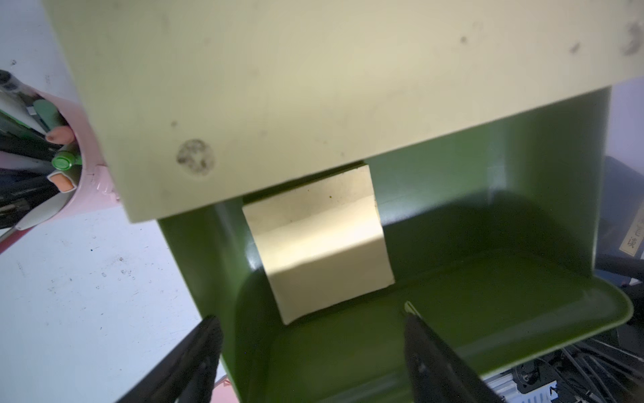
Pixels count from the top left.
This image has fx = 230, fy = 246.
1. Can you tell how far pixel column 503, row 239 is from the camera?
Roughly 156 millimeters
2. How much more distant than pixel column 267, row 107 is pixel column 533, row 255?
Roughly 83 millimeters
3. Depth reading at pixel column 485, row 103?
Roughly 70 millimeters
